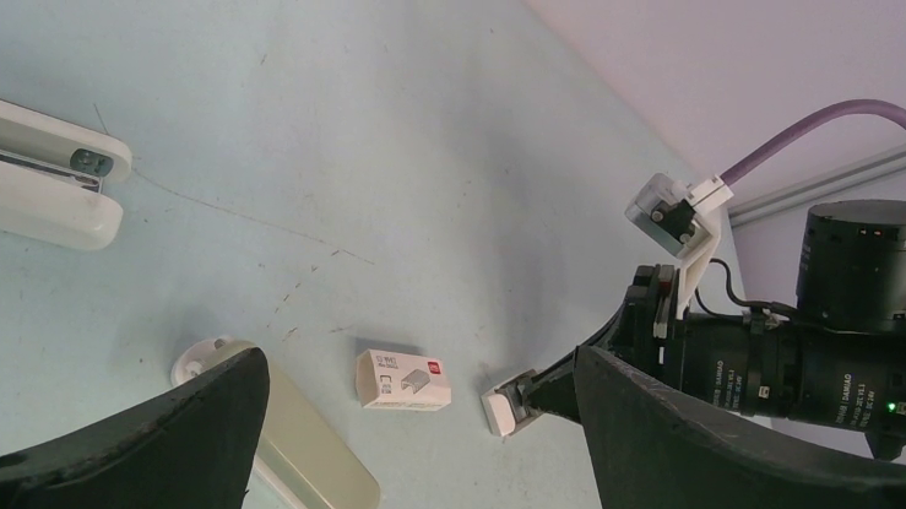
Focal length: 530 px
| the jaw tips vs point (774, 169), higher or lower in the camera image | Lower. |
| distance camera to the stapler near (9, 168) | 0.19 metres. |
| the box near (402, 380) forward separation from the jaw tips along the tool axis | 0.07 metres. |
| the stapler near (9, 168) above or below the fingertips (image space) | Above. |
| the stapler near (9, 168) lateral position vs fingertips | 0.15 metres to the left. |
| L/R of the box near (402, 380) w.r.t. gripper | Left. |
